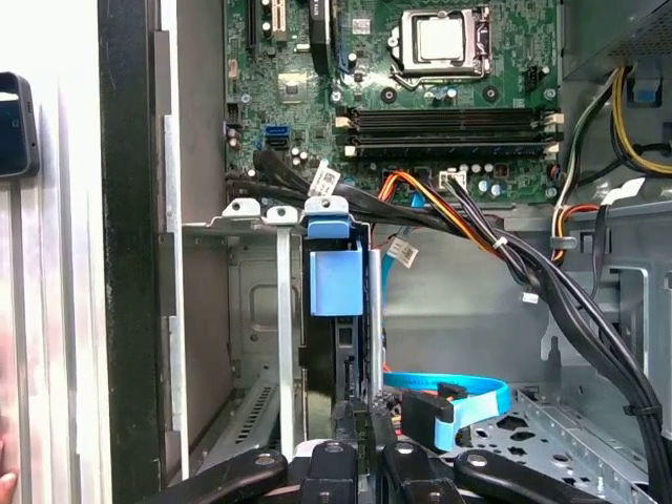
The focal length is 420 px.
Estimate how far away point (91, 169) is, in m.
0.324
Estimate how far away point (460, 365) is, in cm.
32.7
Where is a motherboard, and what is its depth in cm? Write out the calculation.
Position in the image: (437, 89)
Endpoints: (227, 101), (558, 101)
Span in the image = 558 − 227 = 331 px
Real span ≈ 24.3 cm
Distance = focal length × real span / span in the image = 420 × 24.3 / 331 = 30.8 cm
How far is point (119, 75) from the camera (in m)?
0.149
